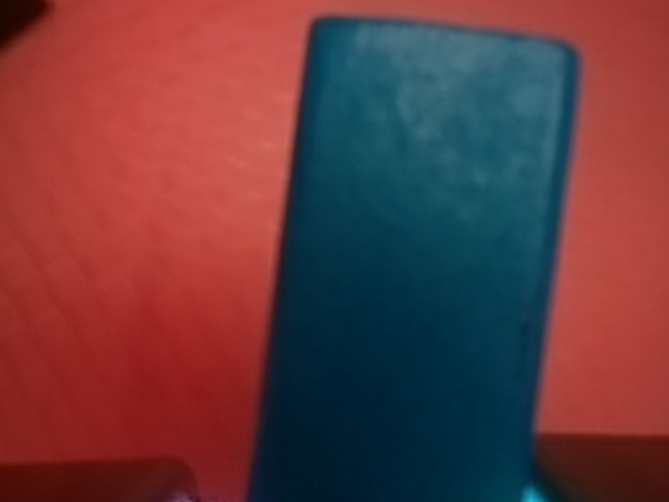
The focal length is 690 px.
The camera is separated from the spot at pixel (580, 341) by 17.3 cm.
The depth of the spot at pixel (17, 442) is 15.6 cm.
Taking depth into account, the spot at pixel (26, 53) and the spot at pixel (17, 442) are 9.0 cm apart.
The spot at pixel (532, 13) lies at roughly 17.0 cm from the camera.
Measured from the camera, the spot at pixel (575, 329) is 17.3 cm away.
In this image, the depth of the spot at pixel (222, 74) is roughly 16.1 cm.
